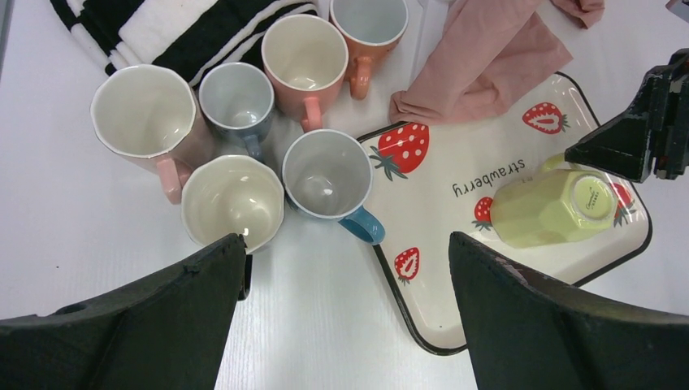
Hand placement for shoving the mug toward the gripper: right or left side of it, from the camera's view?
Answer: right
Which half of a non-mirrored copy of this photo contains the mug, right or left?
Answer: right
